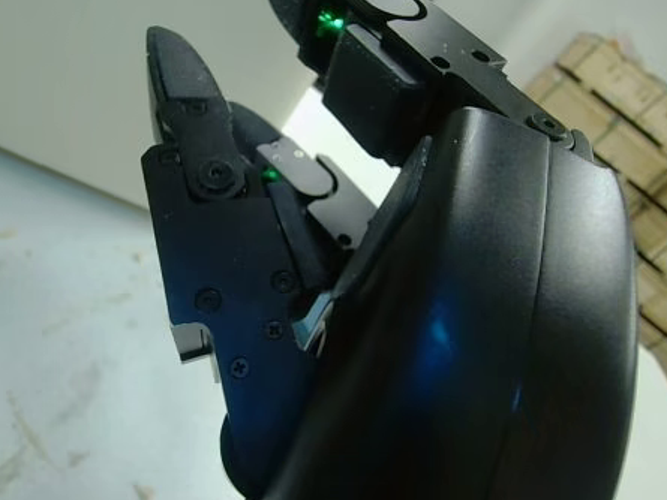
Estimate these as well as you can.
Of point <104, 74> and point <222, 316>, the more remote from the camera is point <104, 74>.
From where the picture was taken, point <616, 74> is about 102.3 in away.
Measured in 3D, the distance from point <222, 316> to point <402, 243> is 1.2 in.
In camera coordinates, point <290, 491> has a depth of 2.3 in.
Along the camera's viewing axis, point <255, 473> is 2.6 in out.
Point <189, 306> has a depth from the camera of 2.9 in.
